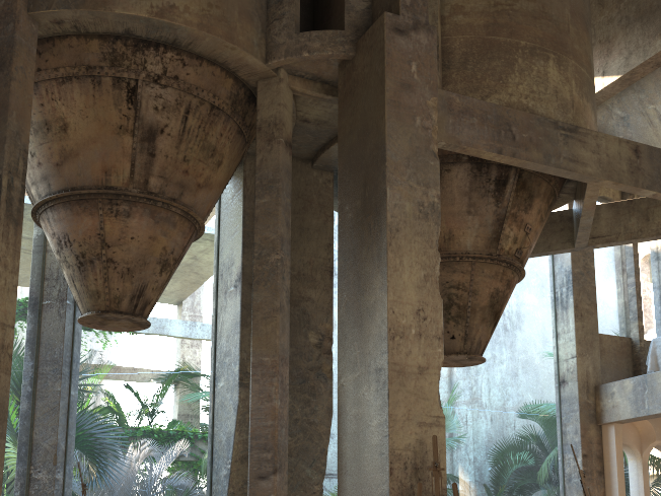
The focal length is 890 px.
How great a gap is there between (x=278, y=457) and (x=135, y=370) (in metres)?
44.4

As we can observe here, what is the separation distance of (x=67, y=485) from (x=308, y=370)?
29.1 meters

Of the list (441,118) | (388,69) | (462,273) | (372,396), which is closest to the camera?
(372,396)

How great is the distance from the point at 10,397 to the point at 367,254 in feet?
119

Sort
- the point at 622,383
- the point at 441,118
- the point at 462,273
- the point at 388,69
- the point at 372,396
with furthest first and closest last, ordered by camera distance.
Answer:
the point at 622,383, the point at 462,273, the point at 441,118, the point at 388,69, the point at 372,396

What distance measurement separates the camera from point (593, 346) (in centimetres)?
1632

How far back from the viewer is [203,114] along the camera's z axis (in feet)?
33.6

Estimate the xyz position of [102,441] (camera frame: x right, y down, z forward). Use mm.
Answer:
(-10794, 9146, 41598)

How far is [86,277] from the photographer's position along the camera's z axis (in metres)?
10.0

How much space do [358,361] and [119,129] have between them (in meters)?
3.62

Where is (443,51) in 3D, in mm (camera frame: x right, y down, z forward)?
(1418, -2430, 11537)

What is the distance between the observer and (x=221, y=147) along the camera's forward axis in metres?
10.6

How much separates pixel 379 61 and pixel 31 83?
3508 mm

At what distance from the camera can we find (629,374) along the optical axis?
54.6 ft

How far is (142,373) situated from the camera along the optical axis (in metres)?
52.8

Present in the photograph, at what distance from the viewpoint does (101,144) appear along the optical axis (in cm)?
983

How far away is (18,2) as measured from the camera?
30.5 ft

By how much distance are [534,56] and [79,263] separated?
6193 millimetres

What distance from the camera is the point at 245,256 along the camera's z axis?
11916 mm

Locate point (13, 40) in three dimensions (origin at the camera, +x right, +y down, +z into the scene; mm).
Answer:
(-3103, -2010, 9140)

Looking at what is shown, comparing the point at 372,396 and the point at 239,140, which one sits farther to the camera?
the point at 239,140

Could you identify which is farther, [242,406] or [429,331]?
[242,406]

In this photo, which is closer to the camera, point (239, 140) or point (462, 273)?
point (239, 140)
